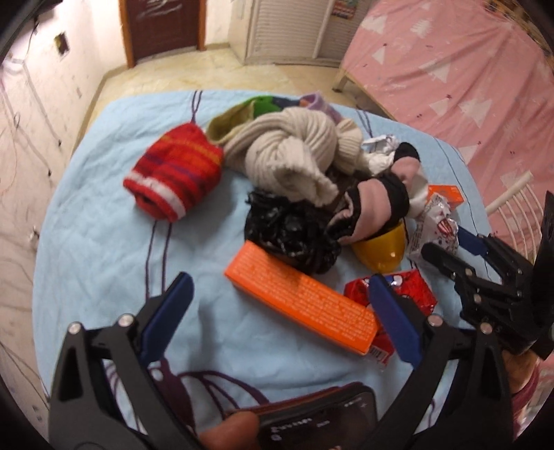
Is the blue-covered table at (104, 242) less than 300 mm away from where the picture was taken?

yes

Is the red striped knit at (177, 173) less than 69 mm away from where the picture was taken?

no

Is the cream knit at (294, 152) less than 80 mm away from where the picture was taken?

no

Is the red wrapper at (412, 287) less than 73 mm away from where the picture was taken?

no

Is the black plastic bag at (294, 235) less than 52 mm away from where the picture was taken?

no

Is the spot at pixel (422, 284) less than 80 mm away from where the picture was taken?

no

